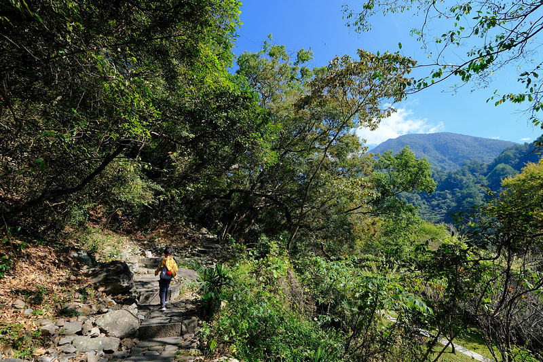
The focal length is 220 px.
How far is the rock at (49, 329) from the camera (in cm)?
348.6
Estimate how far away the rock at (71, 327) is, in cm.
372.9
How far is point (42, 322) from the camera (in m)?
3.678
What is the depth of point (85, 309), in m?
4.391
